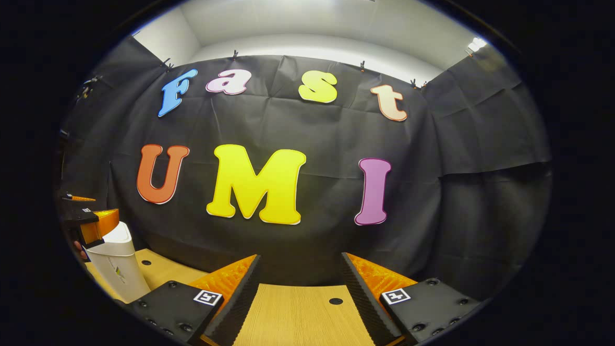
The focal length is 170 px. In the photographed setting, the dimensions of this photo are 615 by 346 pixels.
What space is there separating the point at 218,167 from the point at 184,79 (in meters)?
0.69

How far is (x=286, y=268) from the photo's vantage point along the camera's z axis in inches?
20.41

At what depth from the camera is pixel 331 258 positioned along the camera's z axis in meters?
0.54

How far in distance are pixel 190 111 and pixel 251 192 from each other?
0.51m

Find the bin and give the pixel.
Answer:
[116, 265]

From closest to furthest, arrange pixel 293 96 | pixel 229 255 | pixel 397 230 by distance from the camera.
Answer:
pixel 229 255 < pixel 397 230 < pixel 293 96

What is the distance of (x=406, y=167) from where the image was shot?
0.65 meters

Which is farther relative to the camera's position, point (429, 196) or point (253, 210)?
point (429, 196)

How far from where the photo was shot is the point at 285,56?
28.73 inches

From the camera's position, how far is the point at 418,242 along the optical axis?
58.1 centimetres

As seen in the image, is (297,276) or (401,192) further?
(401,192)

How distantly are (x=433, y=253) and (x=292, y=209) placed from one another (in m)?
0.75

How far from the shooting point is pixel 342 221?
54.8 cm

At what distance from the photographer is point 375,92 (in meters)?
0.80

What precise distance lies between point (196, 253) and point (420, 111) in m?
1.41

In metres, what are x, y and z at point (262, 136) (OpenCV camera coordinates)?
(-0.165, -0.155, 0.590)

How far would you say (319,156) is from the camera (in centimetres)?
59.1

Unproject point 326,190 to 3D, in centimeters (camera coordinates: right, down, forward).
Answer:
(6.4, 6.8, 55.7)
